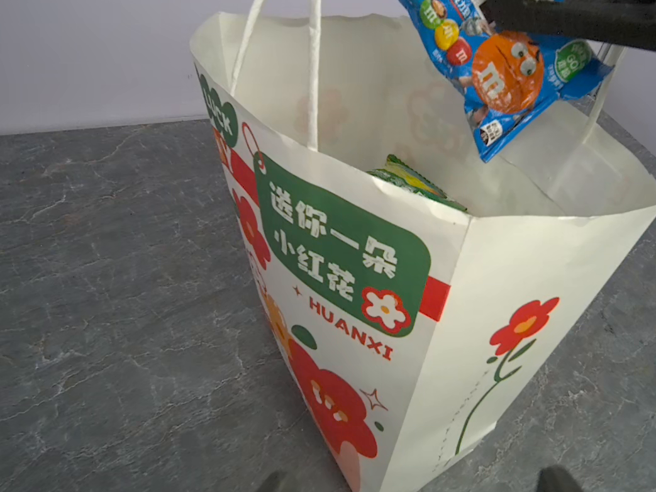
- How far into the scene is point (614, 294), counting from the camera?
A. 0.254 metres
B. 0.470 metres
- B. 0.470 metres
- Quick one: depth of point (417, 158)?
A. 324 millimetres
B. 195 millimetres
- A. 324 millimetres
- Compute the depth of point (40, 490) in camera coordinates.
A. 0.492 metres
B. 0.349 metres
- B. 0.349 metres
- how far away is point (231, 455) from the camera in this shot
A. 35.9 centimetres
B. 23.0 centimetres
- A. 35.9 centimetres
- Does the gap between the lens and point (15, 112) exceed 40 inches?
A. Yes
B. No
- B. No
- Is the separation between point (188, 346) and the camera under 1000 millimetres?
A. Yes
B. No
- A. Yes
